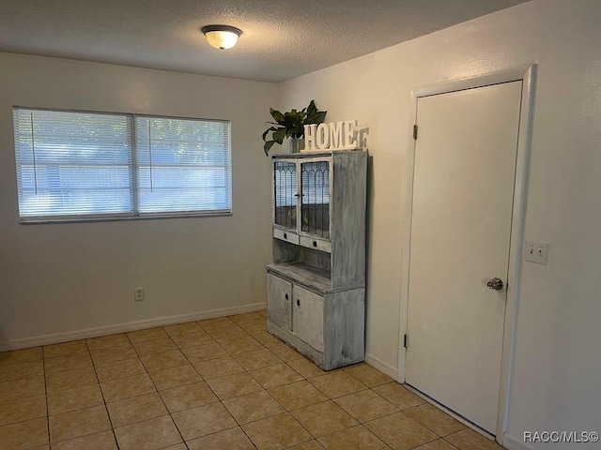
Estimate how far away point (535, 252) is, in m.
2.277
